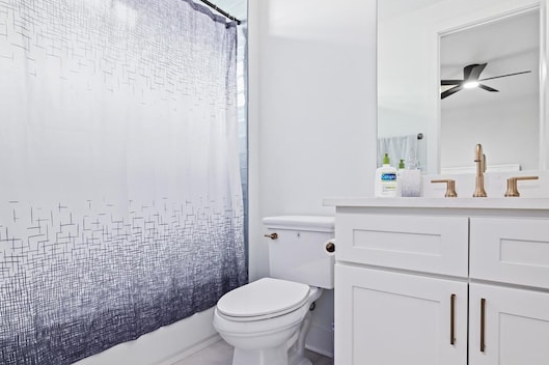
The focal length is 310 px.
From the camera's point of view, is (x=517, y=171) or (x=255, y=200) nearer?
(x=517, y=171)

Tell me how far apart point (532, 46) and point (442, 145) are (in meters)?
0.50

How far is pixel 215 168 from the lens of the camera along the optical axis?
182cm

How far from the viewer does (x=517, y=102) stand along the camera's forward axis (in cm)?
126

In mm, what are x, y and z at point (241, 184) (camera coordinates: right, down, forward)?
(-209, 12, 1995)

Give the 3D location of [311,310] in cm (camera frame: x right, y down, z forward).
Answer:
(21, 72, 173)

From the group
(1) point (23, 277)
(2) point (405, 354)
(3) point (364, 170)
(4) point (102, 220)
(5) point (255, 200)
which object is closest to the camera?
(2) point (405, 354)

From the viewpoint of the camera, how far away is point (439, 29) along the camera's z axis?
57.0 inches

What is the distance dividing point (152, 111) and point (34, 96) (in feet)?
1.52

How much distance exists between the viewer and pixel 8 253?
3.64 ft

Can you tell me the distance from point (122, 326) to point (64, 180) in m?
0.68

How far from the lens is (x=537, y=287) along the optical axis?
2.57 feet

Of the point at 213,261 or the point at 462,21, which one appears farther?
the point at 213,261

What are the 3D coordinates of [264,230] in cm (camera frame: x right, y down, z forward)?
(-7, 32, 208)

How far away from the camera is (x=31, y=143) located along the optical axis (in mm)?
1175

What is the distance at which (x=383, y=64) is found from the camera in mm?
1587

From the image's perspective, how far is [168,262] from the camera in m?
1.59

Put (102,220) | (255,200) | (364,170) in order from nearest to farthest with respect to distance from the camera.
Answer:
1. (102,220)
2. (364,170)
3. (255,200)

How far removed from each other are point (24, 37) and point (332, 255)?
58.7 inches

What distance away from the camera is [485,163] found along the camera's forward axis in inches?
50.2

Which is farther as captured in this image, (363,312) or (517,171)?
(517,171)

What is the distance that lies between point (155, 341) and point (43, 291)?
60 cm

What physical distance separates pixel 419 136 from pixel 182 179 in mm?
1214
